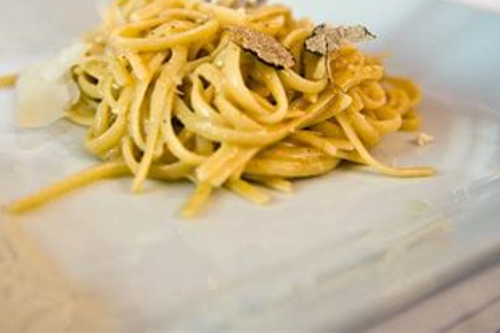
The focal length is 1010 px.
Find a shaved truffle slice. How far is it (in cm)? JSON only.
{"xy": [335, 37], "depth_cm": 37.2}
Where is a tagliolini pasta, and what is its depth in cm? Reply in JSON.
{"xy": [225, 100], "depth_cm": 36.1}
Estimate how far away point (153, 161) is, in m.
0.35
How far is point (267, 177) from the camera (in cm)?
35.2
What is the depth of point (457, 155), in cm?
37.3
